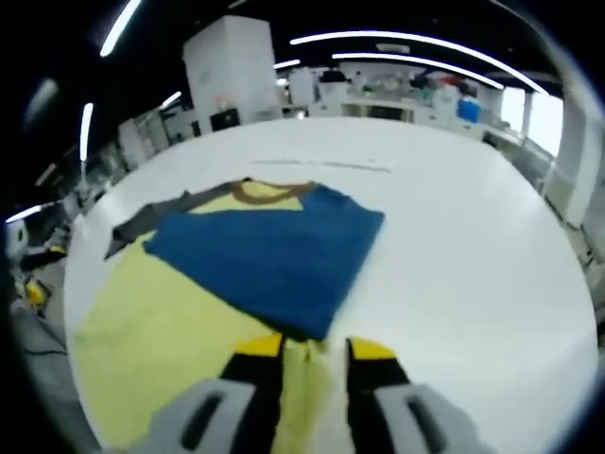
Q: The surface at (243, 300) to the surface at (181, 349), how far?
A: 72 millimetres
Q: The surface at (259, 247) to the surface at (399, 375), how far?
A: 163 millimetres
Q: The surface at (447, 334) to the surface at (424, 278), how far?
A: 53 millimetres
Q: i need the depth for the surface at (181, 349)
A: 121 millimetres
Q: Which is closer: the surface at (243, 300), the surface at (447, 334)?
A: The surface at (447, 334)
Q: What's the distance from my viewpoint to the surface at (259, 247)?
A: 192 millimetres
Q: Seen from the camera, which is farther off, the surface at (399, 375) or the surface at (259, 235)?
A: The surface at (259, 235)
